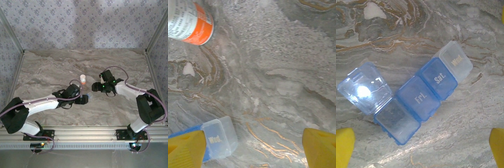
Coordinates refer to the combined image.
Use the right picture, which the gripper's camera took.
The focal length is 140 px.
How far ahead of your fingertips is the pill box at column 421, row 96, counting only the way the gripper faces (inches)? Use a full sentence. Moving straight along its axis, the tool tip reaches the level of the pill box at column 421, row 96 after 1.7 inches.
